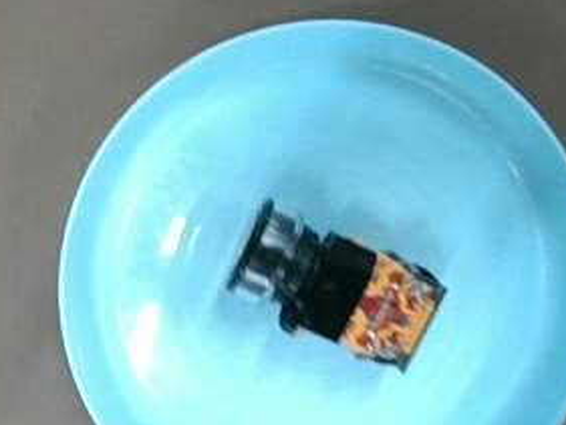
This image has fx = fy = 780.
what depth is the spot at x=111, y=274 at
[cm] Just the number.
27.3

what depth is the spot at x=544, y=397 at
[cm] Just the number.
27.5

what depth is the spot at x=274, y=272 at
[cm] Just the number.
25.0

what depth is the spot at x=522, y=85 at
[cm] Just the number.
28.3

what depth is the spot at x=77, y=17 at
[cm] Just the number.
27.8

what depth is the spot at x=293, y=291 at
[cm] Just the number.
25.2

